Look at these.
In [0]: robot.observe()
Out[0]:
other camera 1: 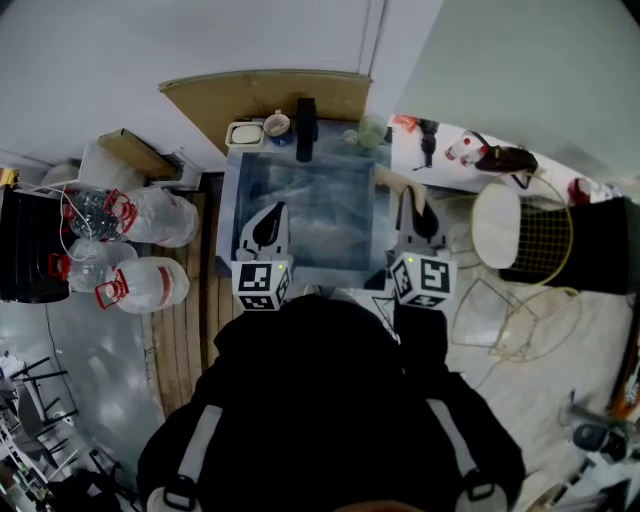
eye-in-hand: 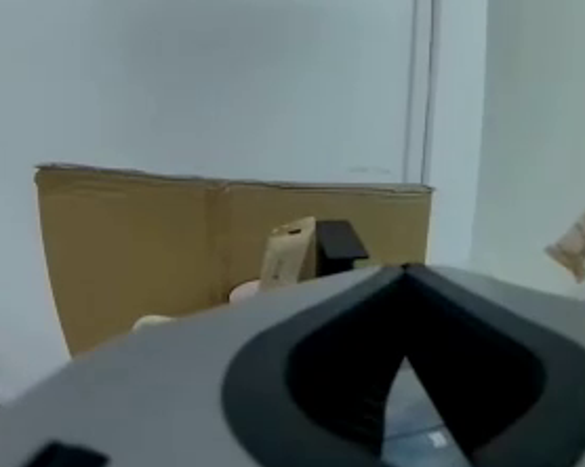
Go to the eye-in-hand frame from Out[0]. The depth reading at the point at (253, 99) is 44 centimeters.
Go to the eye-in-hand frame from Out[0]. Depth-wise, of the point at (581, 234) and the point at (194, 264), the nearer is the point at (581, 234).
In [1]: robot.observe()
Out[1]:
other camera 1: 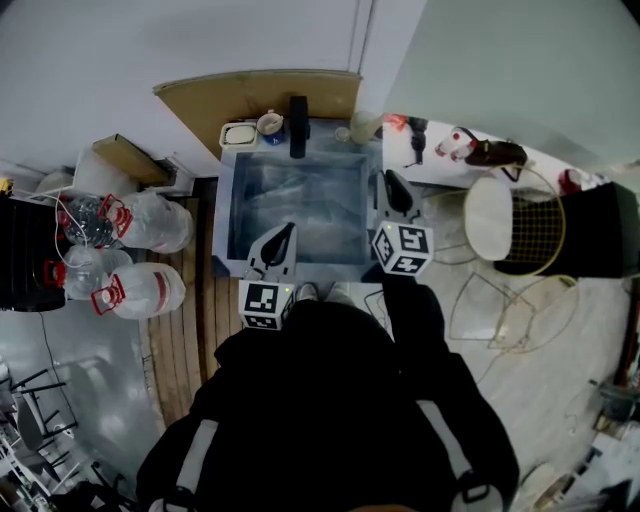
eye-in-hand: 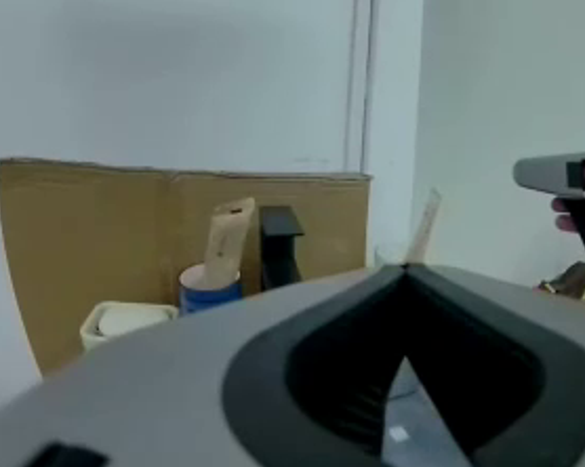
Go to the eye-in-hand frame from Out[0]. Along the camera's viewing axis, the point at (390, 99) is 44 centimeters out.
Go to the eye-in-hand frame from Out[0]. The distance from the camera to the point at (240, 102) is 45 centimeters.
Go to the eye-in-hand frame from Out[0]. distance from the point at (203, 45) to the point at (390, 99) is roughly 29 centimeters
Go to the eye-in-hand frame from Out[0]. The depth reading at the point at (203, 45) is 42 centimeters.
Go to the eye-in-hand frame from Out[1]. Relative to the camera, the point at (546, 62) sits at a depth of 68 centimeters.
